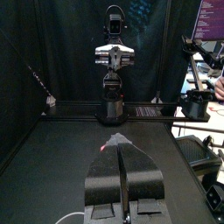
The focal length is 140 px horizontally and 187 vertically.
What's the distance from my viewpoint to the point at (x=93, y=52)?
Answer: Seen from the camera, the point at (x=93, y=52) lies at a depth of 97.3 centimetres.
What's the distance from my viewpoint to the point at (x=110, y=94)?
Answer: Seen from the camera, the point at (x=110, y=94) lies at a depth of 76.1 centimetres.
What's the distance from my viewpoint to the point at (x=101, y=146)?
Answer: Seen from the camera, the point at (x=101, y=146) lies at a depth of 62.9 centimetres.
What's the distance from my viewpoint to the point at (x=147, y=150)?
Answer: Seen from the camera, the point at (x=147, y=150) lies at a depth of 61.4 centimetres.
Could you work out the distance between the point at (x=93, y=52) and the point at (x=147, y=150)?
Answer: The vector from the point at (x=93, y=52) to the point at (x=147, y=150) has a length of 64.6 centimetres.
